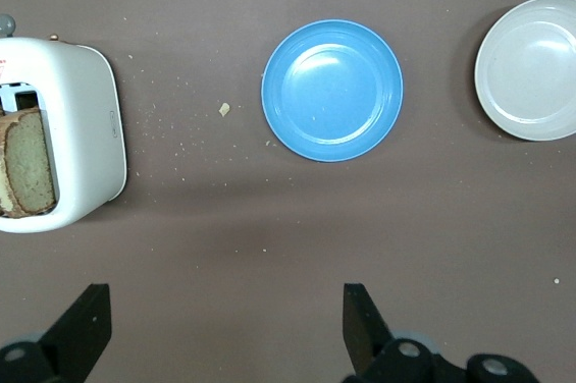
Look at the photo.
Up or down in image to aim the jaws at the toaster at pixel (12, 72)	up
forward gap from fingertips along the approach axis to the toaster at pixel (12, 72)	27 centimeters
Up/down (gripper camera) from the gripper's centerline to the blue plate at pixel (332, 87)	up
